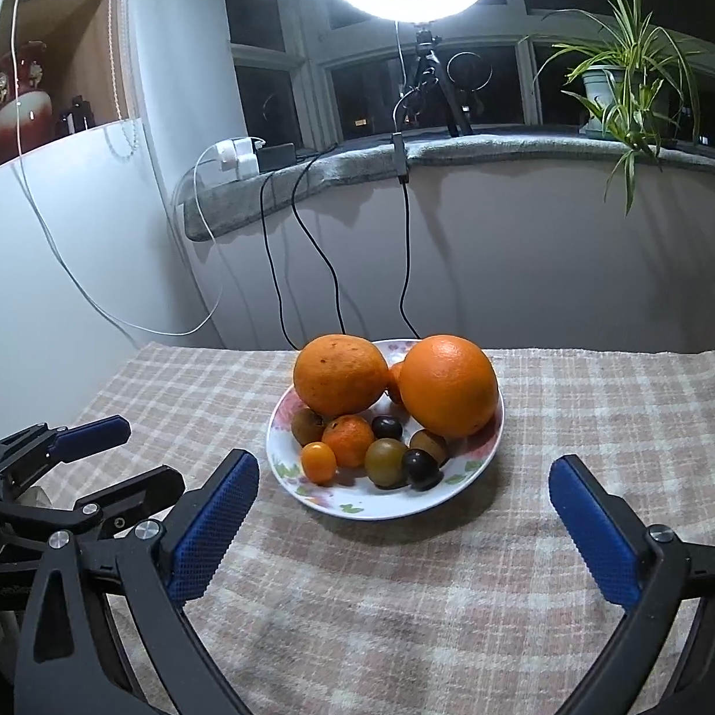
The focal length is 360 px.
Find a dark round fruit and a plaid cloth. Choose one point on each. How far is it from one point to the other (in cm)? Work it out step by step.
Dark round fruit: at (422, 471), depth: about 20.6 cm
Plaid cloth: at (458, 621), depth: about 15.2 cm
Gap in the image plane: about 7.6 cm
Depth gap = 20.6 - 15.2 = 5.4 cm
Distance = sqrt(gap in the image plane^2 + depth gap^2) = sqrt(7.6^2 + 5.4^2) = 9.3 cm
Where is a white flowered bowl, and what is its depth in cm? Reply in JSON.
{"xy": [351, 497], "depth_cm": 21.4}
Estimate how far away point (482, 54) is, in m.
0.81
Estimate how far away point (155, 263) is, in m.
0.51
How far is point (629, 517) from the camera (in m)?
0.07
